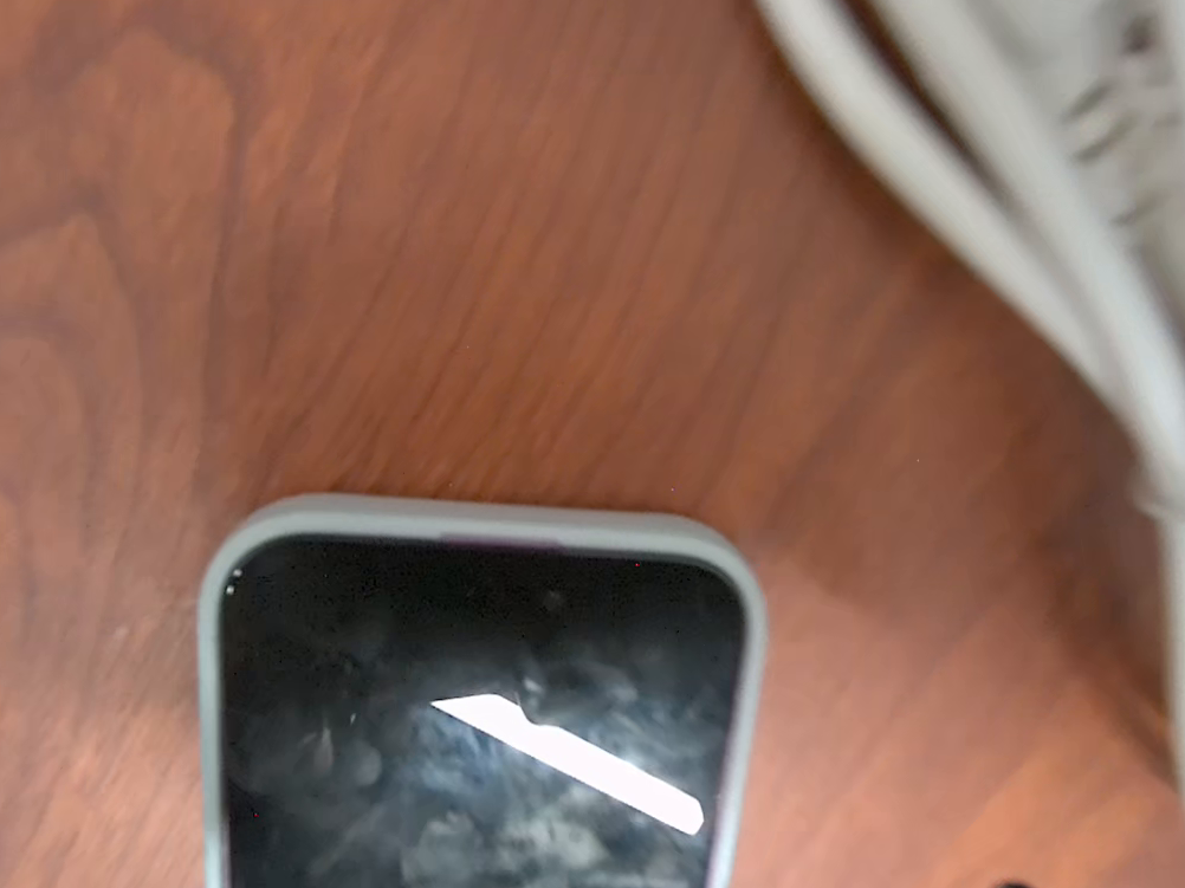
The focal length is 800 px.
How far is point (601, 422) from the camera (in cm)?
11.1
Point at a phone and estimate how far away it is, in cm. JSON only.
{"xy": [479, 682], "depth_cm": 11.0}
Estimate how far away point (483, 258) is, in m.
0.103
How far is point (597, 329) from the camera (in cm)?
10.8
